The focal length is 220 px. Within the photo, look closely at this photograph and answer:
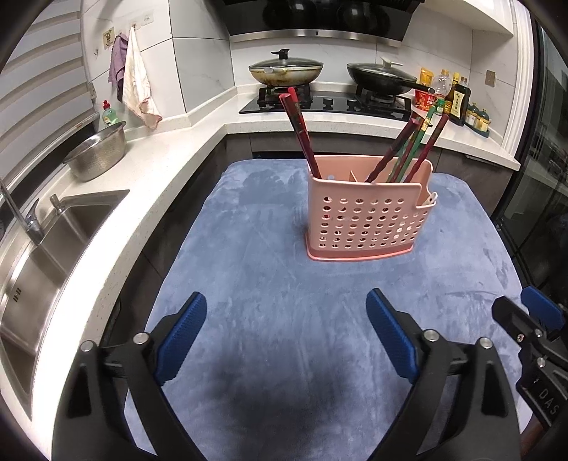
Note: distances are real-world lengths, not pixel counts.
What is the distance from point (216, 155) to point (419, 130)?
59.2cm

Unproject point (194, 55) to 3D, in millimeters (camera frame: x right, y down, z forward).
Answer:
(-345, -664, 579)

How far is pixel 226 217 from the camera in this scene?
1.351 feet

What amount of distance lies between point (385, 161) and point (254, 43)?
1.175 metres

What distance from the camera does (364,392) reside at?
0.196 meters

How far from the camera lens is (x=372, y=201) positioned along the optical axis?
0.805 feet

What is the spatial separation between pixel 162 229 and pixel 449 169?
0.986 m

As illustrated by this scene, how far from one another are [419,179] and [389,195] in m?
0.101

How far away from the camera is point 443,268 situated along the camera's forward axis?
11.85 inches

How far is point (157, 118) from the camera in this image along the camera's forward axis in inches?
24.75

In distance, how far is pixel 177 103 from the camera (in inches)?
23.99

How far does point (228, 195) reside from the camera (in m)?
0.455

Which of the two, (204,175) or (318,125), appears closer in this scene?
(204,175)

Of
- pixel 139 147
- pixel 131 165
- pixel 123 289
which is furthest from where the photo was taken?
pixel 139 147

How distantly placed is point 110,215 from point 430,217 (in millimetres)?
668

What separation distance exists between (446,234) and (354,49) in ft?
3.534

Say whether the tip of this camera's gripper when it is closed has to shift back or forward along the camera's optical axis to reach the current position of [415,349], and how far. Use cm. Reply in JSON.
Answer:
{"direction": "back", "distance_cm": 7.0}

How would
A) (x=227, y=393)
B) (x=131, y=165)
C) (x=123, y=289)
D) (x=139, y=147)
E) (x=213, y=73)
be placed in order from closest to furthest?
(x=227, y=393) → (x=123, y=289) → (x=131, y=165) → (x=139, y=147) → (x=213, y=73)

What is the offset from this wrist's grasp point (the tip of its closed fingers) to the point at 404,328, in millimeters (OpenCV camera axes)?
(49, 5, -57)

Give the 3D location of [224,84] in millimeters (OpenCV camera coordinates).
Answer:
(-307, -743, 908)

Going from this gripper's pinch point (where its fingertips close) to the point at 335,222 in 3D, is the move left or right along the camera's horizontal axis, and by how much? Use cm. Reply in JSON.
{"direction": "right", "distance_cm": 6.6}

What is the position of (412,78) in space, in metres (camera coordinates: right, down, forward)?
(0.553, -0.659, 0.653)

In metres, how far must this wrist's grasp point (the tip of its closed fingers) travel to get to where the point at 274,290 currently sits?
0.182

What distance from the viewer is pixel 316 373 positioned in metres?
0.220

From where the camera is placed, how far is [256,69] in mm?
698

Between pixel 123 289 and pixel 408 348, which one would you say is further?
pixel 123 289

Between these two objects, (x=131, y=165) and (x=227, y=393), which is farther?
(x=131, y=165)
